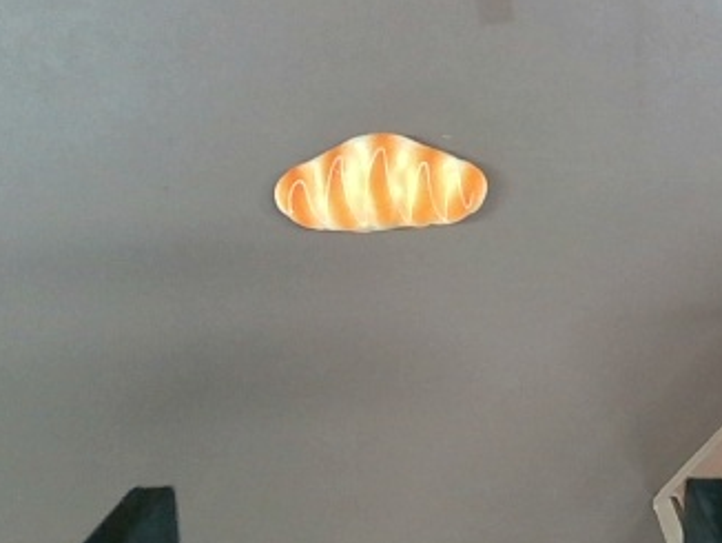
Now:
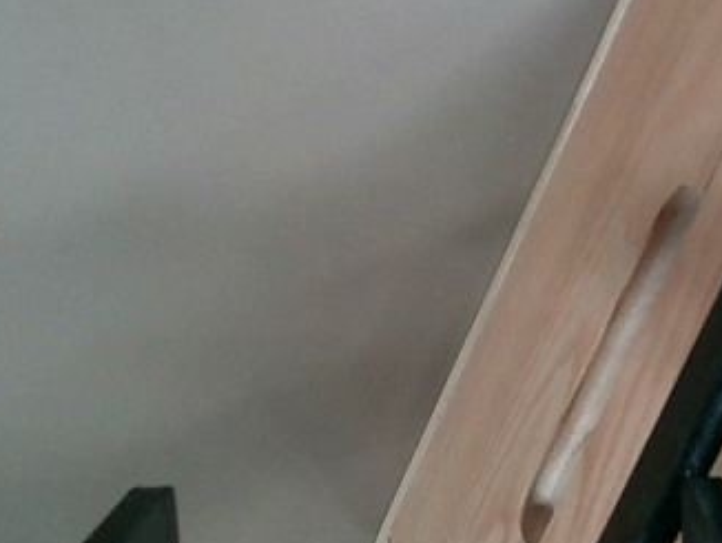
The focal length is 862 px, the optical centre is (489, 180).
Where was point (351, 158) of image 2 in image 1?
out of view
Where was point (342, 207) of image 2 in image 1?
[720, 261]
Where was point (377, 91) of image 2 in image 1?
out of view
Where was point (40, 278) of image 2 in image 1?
[520, 241]
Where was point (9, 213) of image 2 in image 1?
[519, 195]
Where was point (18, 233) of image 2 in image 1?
[519, 209]
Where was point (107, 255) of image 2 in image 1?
[564, 241]
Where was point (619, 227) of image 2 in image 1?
out of view
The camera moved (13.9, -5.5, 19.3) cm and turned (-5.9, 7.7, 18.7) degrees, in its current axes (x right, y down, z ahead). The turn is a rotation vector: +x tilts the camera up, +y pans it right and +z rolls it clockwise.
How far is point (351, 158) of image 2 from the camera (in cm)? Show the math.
Same point in image 1: out of view, so can't triangulate
Depth by eye ≈ 37.5 cm
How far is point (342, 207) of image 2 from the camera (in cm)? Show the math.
Same point in image 1: (720, 261)
Lens distortion: small
Corrected for the turn = (720, 261) rotated by (5.9, -7.7, -18.7) degrees = (600, 115)
Parallax in x = 600 - 342 = 258 px
Pixels from centre = 600 - 489 = 111 px
Depth = (focal length * move right - pixels from centre * move ahead) / parallax = (862 * 13.9 - 111 * 19.3) / 258 = (11981.8 - 2142.3) / 258 = 9839.5 / 258 = 38.1 cm
